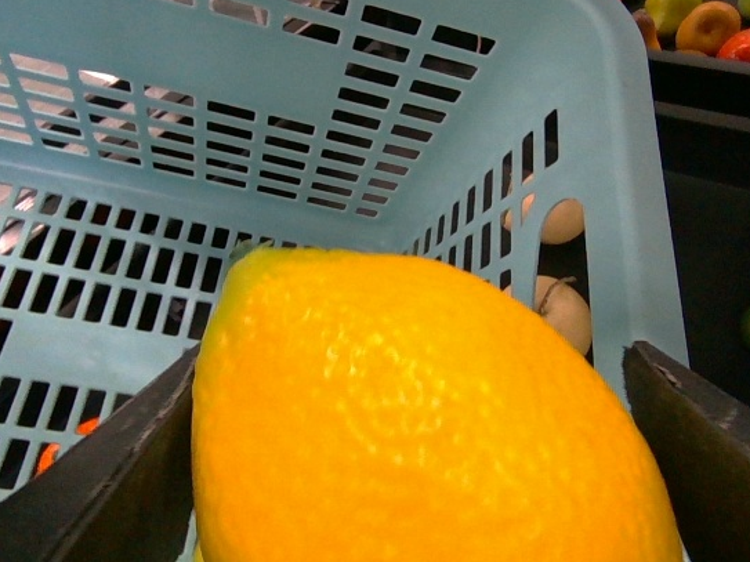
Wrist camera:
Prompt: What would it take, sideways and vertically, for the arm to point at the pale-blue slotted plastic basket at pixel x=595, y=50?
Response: Right 7.0 cm and up 3.0 cm

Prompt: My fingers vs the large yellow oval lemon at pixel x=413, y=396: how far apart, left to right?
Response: Left 0.3 cm

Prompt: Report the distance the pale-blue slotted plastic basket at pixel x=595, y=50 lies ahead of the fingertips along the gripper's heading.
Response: 12.5 cm

